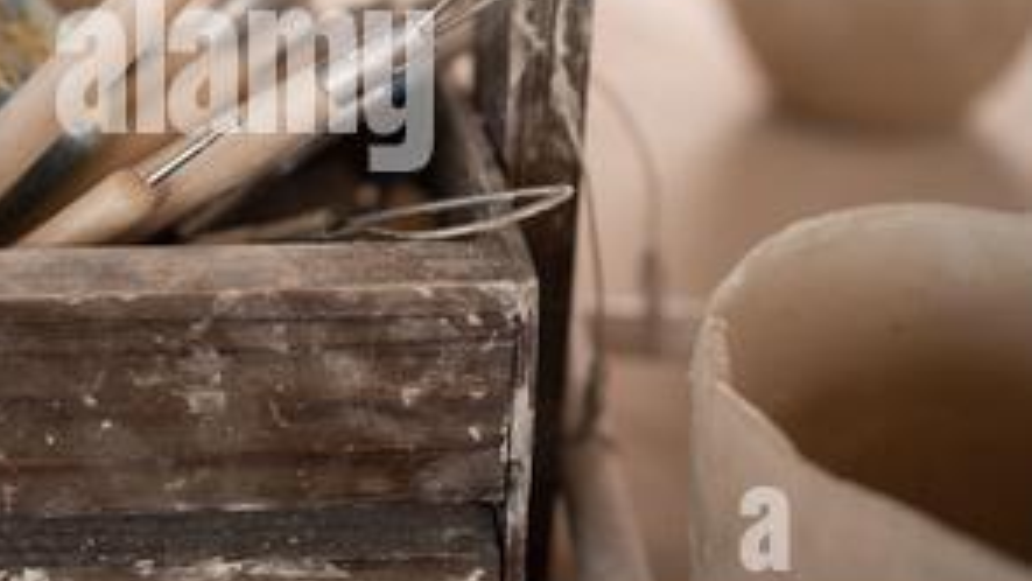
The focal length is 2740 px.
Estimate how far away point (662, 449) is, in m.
0.790
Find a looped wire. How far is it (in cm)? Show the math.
Position in the image: (456, 204)
Edge pixels: (323, 236), (571, 197)
Size in pixels = sqrt((571 - 323)^2 + (236 - 197)^2) = 251 px
Real size ≈ 6.2 cm
Distance = focal length * real size / size in pixels = 2740 * 6.2 / 251 = 67.7 cm
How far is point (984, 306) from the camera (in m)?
0.646
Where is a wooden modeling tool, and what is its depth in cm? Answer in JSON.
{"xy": [120, 8], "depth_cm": 63.5}
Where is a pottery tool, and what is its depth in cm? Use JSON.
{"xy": [302, 92], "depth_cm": 63.5}
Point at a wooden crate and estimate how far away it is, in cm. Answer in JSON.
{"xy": [29, 397], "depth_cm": 62.0}
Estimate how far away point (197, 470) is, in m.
0.630
